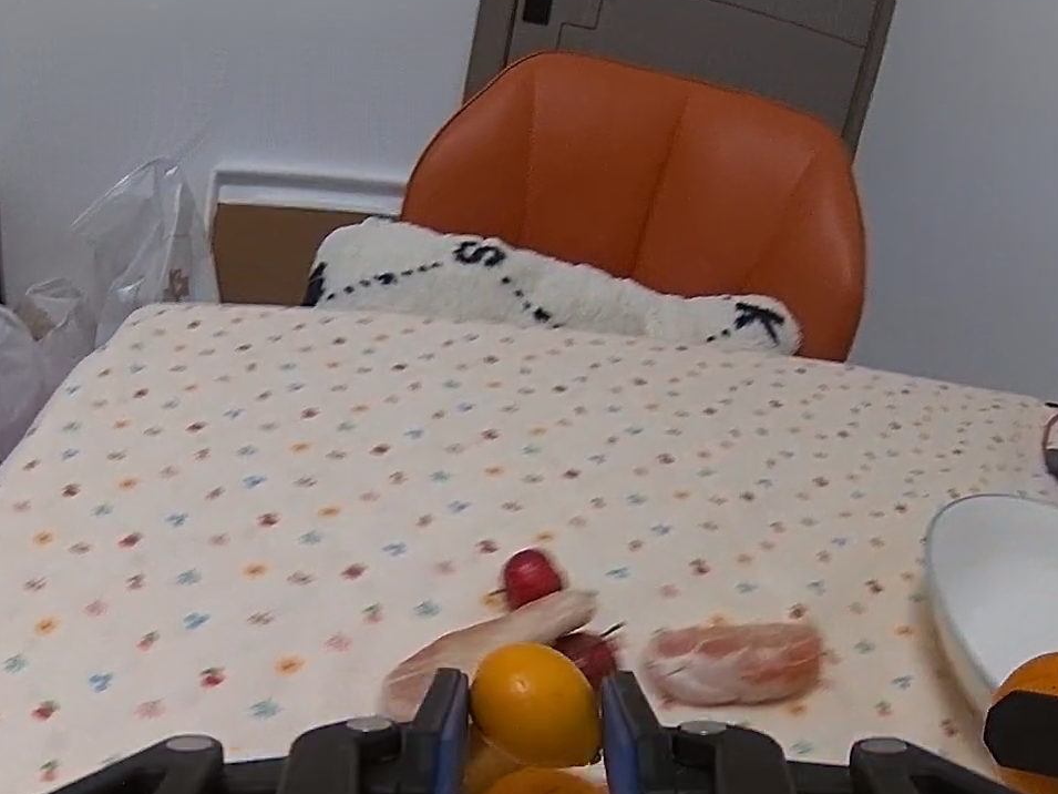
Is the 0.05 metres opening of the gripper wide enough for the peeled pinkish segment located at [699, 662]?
Yes.

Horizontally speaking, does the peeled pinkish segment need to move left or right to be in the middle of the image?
Left.

